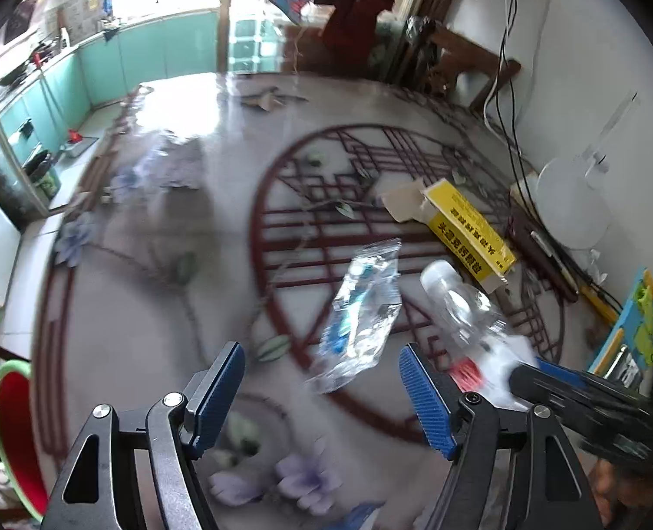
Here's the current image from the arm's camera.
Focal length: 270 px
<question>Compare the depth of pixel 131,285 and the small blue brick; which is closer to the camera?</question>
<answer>Not in the image</answer>
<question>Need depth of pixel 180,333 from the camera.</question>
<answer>About 16.9 cm</answer>
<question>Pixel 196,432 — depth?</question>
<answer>About 6.1 cm</answer>
